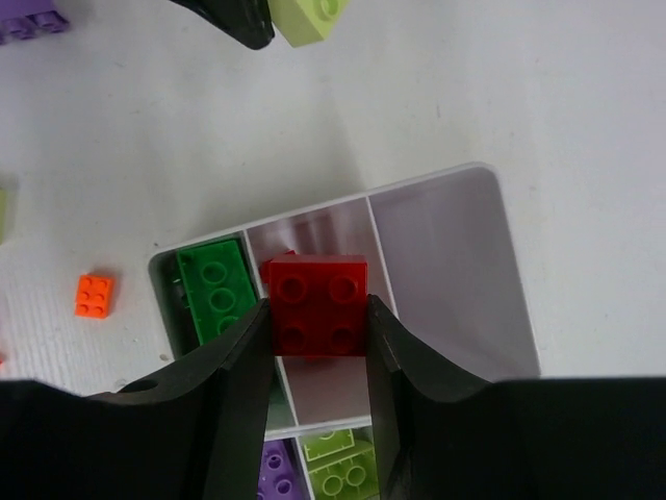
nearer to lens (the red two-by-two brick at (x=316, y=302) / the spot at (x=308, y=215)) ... The red two-by-two brick at (x=316, y=302)
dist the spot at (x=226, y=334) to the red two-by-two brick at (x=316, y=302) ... 33 millimetres
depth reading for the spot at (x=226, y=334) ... 107 millimetres
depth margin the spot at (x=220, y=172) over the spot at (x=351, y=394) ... 62 millimetres
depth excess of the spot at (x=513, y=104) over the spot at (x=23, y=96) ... 81 millimetres
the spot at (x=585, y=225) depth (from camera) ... 335 millimetres
